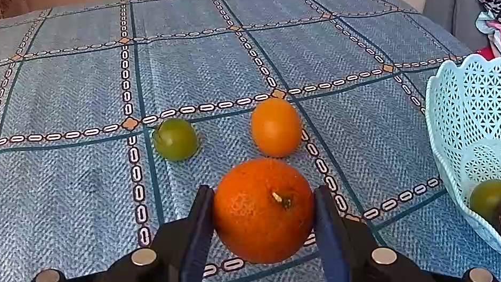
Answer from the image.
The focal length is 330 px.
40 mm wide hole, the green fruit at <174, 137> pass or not Yes.
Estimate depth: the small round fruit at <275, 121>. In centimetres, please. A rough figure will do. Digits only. 22
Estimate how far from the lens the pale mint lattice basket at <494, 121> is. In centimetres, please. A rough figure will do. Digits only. 26
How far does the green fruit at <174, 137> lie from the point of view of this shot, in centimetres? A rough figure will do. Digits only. 21
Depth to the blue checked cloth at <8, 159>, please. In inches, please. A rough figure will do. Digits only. 7
